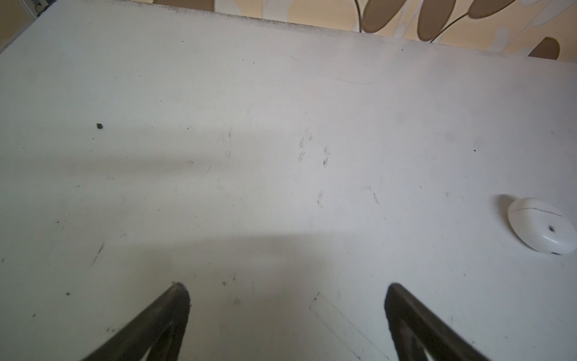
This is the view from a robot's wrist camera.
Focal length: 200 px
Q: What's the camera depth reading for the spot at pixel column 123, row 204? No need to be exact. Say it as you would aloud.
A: fifteen centimetres
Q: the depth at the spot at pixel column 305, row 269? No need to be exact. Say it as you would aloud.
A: fifteen centimetres
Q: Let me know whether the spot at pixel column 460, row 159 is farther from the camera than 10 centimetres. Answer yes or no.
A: yes
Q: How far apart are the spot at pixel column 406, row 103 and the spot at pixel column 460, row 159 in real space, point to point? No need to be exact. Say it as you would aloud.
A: nine centimetres
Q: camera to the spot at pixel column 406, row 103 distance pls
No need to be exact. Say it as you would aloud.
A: twenty-seven centimetres
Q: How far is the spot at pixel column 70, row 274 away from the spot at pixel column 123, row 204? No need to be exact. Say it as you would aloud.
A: five centimetres
